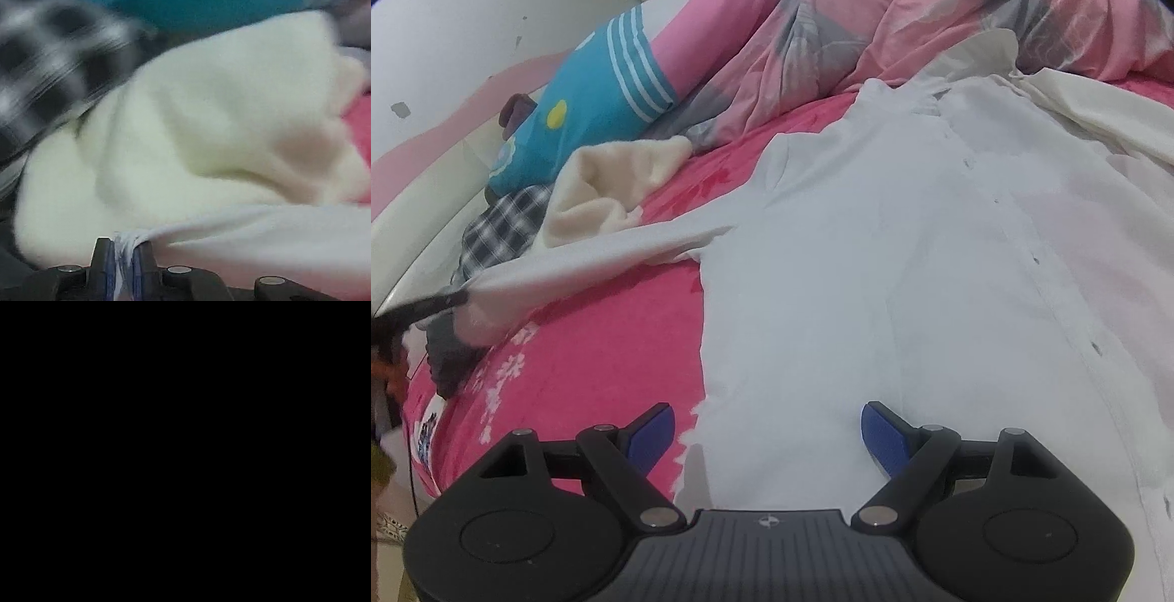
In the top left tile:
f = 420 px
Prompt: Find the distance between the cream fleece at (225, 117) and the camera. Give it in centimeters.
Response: About 29.2 centimeters

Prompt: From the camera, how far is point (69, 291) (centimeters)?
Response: About 9.0 centimeters

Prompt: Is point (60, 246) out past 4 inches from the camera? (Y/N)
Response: Y

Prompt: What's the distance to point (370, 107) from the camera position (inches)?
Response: About 18.0 inches

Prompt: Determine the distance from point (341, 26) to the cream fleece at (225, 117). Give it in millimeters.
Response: About 281 millimeters

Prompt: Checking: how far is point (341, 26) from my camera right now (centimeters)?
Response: About 48.0 centimeters

